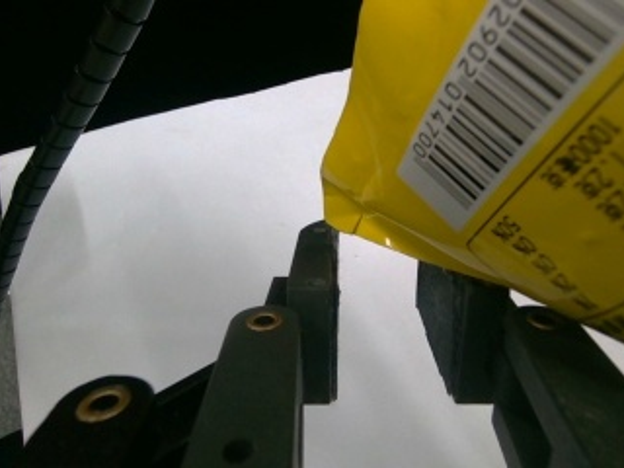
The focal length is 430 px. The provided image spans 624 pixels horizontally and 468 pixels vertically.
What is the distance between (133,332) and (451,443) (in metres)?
0.169

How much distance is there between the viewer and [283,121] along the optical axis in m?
0.367

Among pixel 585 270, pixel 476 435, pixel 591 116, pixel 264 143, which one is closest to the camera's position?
pixel 591 116

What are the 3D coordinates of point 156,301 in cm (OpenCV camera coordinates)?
(-8.7, 3.8, 24.7)

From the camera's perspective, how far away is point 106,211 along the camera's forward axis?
297 millimetres

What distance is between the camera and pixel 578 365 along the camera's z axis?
6.0 centimetres

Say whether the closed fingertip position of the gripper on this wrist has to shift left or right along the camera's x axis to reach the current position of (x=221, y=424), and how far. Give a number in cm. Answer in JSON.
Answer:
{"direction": "left", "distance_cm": 2.9}

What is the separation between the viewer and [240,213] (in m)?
0.292

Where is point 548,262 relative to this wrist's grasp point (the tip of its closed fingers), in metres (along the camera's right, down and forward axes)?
(0.025, -0.001, -0.037)

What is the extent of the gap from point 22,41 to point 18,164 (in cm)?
62.2

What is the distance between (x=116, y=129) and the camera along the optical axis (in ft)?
1.180

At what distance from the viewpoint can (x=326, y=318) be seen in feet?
0.262

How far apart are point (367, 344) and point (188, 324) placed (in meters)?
0.097

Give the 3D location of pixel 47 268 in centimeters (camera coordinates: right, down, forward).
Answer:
(-15.8, 2.0, 26.7)

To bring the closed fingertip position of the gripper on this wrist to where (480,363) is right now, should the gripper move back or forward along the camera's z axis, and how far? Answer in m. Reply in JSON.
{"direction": "back", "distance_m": 0.030}

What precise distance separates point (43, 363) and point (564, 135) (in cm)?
25.3

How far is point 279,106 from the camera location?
0.383m

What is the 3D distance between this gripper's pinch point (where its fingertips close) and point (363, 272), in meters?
0.145

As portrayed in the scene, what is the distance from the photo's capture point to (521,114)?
2.10 inches

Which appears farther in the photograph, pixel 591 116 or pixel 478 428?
pixel 478 428

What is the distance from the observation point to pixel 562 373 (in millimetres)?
59

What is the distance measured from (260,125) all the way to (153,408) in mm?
322

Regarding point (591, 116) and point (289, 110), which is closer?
point (591, 116)

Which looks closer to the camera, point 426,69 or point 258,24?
point 426,69

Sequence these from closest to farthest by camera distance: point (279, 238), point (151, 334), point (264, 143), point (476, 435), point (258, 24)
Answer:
point (476, 435) < point (151, 334) < point (279, 238) < point (264, 143) < point (258, 24)

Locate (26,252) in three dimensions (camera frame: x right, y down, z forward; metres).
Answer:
(-0.176, 0.011, 0.277)
